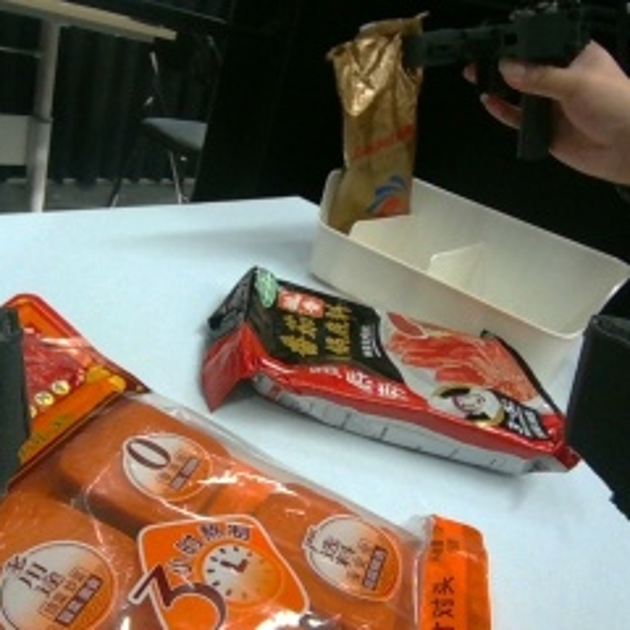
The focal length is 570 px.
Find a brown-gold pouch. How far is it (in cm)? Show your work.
Pixel: (376, 119)
Edge pixels: (342, 124), (416, 124)
Size in the image = 416 - 342 = 74 px
True size ≈ 6.1 cm
Distance from the camera = focal length · true size / size in the image = 570 · 6.1 / 74 = 47.0 cm
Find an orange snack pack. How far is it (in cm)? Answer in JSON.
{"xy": [206, 526], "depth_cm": 20.3}
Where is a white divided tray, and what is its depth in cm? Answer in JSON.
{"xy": [486, 271], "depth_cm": 52.8}
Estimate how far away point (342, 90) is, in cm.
44.5
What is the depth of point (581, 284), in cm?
47.8
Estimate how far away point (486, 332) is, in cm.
40.9
